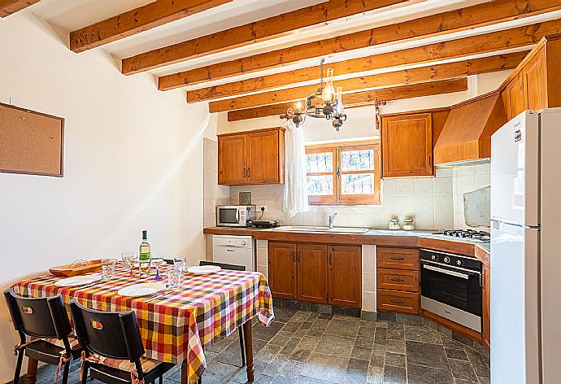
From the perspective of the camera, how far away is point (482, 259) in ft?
8.80

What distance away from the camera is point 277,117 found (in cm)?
475

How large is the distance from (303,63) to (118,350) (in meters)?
2.87

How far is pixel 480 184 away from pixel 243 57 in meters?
2.79

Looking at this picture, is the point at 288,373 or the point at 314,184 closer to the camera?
the point at 288,373

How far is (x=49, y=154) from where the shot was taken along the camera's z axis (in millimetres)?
2545

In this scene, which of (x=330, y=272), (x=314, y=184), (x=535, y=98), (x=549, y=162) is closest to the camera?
(x=549, y=162)

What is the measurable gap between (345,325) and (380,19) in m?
2.89

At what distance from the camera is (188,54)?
295 centimetres

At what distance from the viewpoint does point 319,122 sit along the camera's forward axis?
14.9 feet

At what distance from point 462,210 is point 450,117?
1046 mm

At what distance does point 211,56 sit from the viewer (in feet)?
10.8

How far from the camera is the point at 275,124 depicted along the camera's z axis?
4.73 metres

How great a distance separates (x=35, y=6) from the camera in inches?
96.2

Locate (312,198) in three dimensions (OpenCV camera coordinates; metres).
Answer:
(0.45, 0.10, 4.68)

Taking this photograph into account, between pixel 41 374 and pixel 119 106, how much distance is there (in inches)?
91.3

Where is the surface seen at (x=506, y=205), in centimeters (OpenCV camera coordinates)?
(109, 6, 160)

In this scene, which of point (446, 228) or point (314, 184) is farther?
point (314, 184)

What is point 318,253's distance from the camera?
389 cm

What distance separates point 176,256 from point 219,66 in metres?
2.22

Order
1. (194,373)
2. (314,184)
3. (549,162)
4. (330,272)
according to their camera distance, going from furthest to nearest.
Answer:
1. (314,184)
2. (330,272)
3. (194,373)
4. (549,162)

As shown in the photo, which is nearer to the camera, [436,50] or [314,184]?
[436,50]

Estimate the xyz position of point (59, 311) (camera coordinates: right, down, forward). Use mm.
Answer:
(-1164, 628, 1748)
